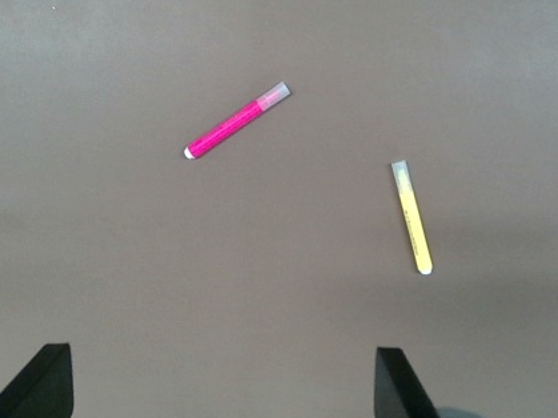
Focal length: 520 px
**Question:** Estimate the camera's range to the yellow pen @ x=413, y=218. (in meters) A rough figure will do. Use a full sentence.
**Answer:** The range from the camera to the yellow pen @ x=413, y=218 is 0.59 meters.

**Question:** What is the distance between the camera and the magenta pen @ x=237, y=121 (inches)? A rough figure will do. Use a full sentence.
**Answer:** The z-distance from the camera to the magenta pen @ x=237, y=121 is 22 inches.

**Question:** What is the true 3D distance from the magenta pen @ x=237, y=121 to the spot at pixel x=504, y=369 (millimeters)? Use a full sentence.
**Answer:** The distance separating the magenta pen @ x=237, y=121 and the spot at pixel x=504, y=369 is roughly 430 millimeters.

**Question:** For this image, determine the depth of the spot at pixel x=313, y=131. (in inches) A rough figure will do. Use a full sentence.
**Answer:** The spot at pixel x=313, y=131 has a depth from the camera of 23 inches.

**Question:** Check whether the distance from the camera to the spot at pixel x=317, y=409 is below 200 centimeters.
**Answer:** yes

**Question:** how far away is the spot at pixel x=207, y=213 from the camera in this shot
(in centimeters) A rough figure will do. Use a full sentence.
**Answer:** The distance from the camera to the spot at pixel x=207, y=213 is 59 centimeters.

